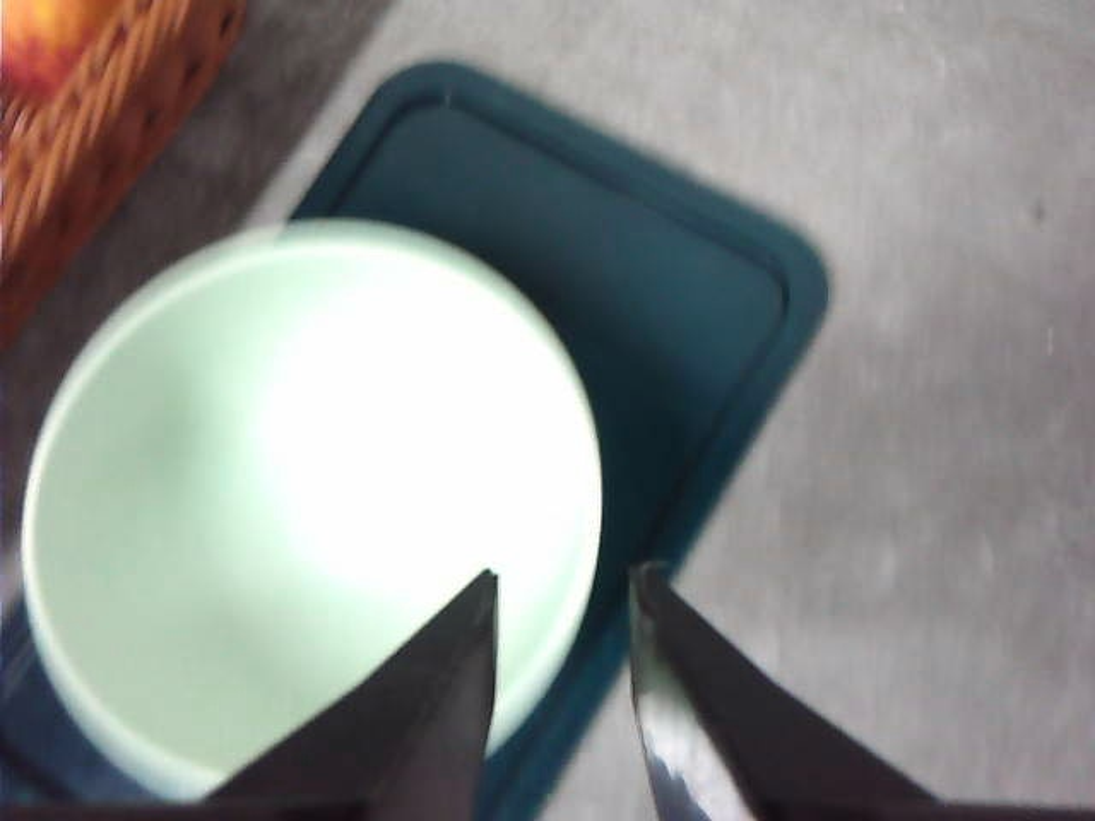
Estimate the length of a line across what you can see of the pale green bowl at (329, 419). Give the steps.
Real size ≈ 12.7 cm
Edges: (25, 547), (597, 453)
Size in the image = √((597 − 25)² + (547 − 453)²) = 580 px
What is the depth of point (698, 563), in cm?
22.7
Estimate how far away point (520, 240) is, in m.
0.244
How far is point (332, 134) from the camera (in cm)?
25.6
